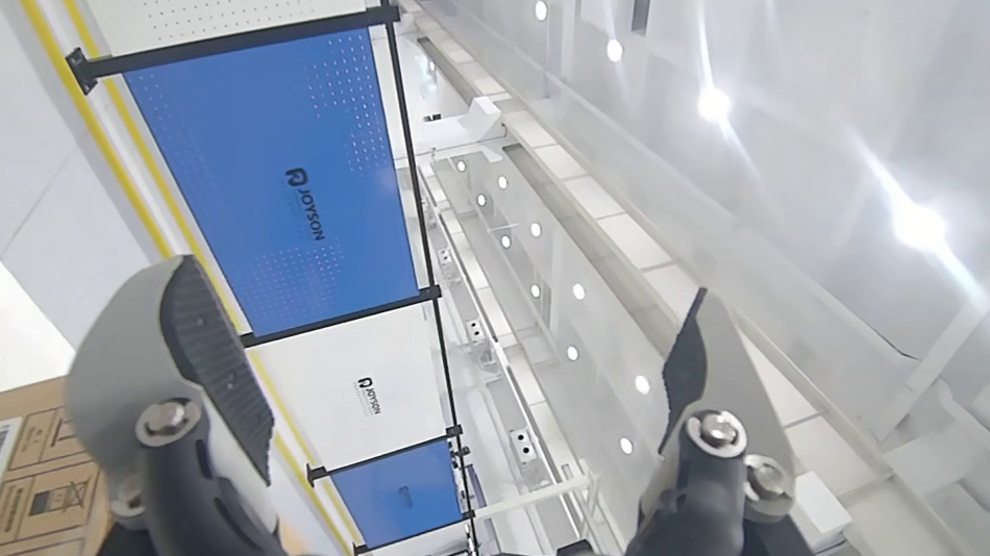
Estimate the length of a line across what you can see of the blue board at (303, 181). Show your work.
Actual size ~ 92.5 cm
Endpoints: (188, 205), (393, 164)
Size in pixels = sqrt((393 - 188)**2 + (205 - 164)**2) = 209 px
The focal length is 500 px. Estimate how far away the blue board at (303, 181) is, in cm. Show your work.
Depth = focal length * actual size / size in pixels = 500 * 92.5 / 209 = 221.3 cm
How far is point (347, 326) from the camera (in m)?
2.824
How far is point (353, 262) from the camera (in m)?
2.570
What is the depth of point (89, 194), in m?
1.604
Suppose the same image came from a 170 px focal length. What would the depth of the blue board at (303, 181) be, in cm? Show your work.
Depth = focal length * actual size / size in pixels = 170 * 92.5 / 209 = 75.2 cm
